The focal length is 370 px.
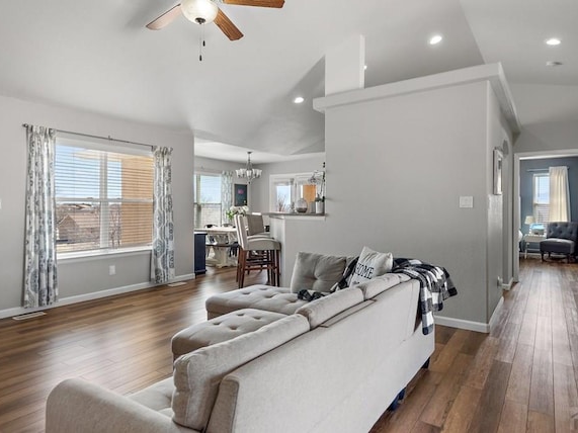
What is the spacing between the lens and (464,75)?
12.1 feet

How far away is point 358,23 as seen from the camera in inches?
167

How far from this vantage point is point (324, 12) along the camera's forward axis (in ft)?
13.1

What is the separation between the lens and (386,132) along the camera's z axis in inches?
166

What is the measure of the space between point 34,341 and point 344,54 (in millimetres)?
4517

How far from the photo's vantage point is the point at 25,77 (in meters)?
3.95

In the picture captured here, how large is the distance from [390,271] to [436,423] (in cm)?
97

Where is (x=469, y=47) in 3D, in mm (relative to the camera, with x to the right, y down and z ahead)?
(2225, -2093, 4628)

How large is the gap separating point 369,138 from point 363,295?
2762mm

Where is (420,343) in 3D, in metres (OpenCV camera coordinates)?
(0.91, 0.88, 2.60)

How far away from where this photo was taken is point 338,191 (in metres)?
4.58

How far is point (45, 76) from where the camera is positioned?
4.01 meters

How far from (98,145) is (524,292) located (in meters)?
6.40

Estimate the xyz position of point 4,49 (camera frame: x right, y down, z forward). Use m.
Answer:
(-2.71, -1.60, 3.54)

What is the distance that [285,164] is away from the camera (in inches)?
404

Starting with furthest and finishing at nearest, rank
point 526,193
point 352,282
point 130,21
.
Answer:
point 526,193
point 130,21
point 352,282

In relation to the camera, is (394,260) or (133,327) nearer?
(394,260)

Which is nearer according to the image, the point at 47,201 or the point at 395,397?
the point at 395,397

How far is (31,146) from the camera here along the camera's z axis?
4.34 meters

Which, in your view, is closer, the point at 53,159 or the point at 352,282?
the point at 352,282

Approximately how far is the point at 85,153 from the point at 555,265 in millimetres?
9115

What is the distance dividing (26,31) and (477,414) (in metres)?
4.71

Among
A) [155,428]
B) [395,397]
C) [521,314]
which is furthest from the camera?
[521,314]
